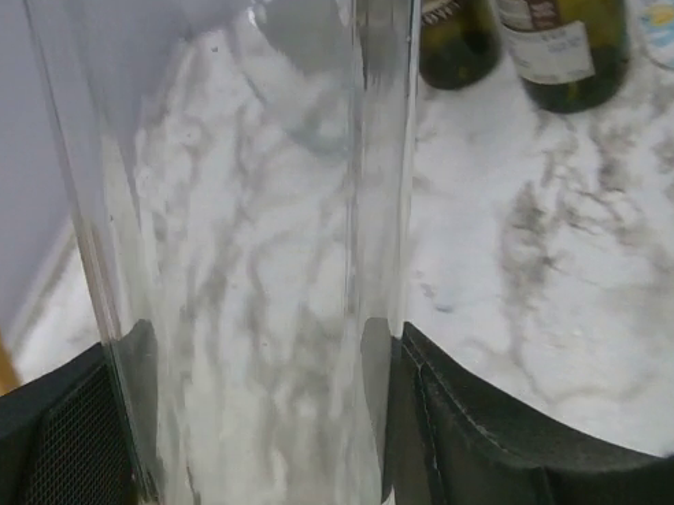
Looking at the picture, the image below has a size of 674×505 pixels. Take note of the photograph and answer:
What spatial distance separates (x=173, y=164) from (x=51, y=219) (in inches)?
26.95

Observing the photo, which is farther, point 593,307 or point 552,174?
point 552,174

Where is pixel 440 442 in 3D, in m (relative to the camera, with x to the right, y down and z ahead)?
(0.015, 0.028, 0.087)

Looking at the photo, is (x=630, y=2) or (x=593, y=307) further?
(x=630, y=2)

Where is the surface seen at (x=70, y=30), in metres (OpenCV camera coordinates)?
(-0.033, -0.028, 0.071)

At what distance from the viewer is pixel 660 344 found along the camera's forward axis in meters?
0.33

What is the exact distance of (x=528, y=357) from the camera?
36.2 cm

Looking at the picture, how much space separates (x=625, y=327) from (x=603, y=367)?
2.7 cm

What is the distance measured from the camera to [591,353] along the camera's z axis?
13.66 inches

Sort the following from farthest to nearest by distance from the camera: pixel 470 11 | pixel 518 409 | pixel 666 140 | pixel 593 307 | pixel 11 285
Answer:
pixel 11 285, pixel 470 11, pixel 666 140, pixel 593 307, pixel 518 409

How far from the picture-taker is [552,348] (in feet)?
1.18

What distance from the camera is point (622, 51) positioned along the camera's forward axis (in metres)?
0.41

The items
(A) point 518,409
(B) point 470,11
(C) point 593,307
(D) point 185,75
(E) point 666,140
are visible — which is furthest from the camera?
(B) point 470,11

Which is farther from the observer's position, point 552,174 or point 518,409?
point 552,174

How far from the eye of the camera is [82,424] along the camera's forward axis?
0.296 feet

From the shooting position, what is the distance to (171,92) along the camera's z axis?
0.239 feet

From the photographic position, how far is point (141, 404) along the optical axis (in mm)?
101

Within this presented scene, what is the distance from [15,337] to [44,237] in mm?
122

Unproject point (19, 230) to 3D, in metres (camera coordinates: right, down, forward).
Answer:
(-0.361, -0.025, 0.648)

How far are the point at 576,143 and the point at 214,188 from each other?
0.40m

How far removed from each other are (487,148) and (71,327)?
0.43 m

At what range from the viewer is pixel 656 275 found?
0.35 metres
